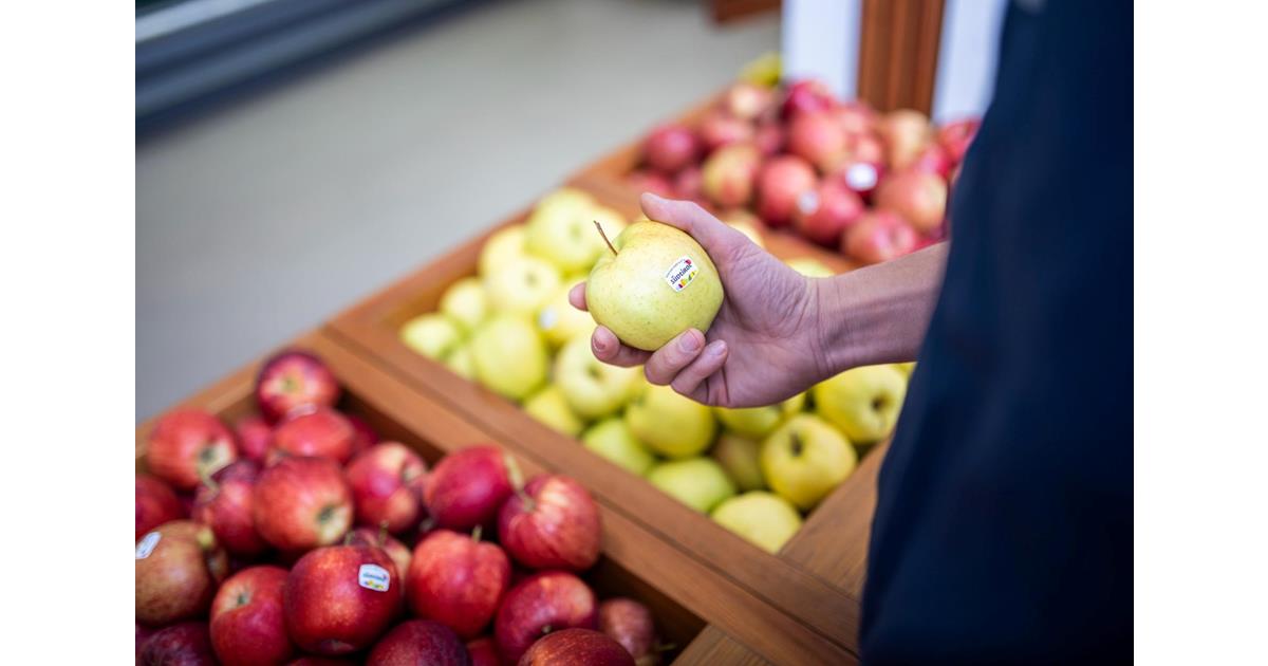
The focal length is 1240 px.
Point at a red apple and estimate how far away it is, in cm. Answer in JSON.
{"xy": [340, 598], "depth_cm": 71.8}
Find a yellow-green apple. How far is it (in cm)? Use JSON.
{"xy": [653, 285], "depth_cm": 72.4}
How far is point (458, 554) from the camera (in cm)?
77.9
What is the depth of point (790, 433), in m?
0.90
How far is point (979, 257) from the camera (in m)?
0.47
